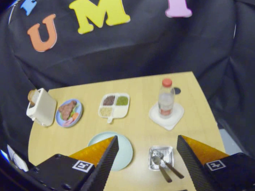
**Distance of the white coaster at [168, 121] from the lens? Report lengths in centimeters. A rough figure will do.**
about 46 cm

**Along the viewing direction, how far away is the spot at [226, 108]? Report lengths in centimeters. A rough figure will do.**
about 73 cm

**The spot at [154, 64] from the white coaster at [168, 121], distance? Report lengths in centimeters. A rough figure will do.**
about 46 cm

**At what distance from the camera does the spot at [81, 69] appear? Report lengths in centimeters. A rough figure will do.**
about 79 cm

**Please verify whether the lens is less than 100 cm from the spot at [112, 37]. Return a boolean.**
true

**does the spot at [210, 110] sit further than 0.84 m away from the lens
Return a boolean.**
false

